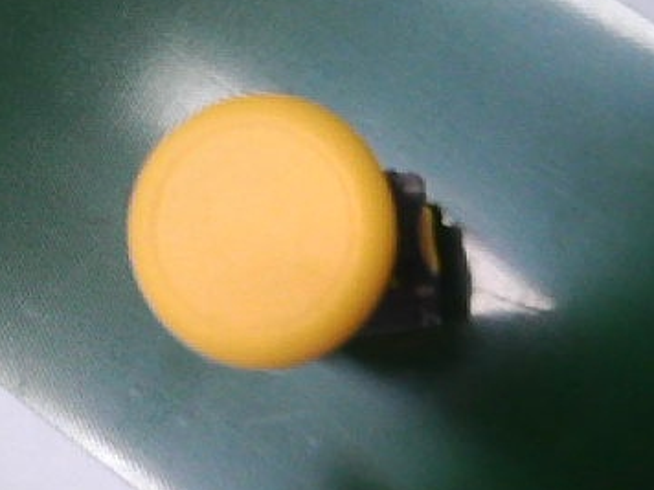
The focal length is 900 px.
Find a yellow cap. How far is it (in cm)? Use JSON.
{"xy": [263, 215], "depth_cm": 12.2}
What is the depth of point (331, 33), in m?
0.199
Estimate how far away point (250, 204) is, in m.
0.123
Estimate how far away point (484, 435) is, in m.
0.194
